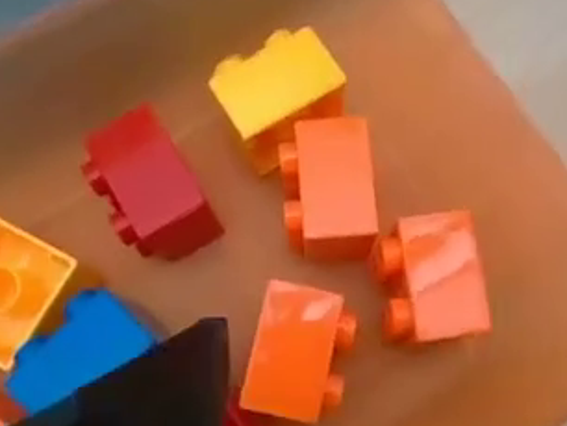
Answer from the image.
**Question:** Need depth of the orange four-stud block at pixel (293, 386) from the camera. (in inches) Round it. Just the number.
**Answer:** 6

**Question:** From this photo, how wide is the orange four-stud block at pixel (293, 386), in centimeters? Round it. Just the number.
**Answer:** 2

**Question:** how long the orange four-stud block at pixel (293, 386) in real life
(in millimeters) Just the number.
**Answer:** 30

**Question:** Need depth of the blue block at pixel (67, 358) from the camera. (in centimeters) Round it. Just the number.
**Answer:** 14

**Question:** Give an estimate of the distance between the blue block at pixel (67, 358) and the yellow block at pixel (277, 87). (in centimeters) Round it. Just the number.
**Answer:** 8

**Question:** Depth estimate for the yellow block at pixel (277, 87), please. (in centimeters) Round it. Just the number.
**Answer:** 16

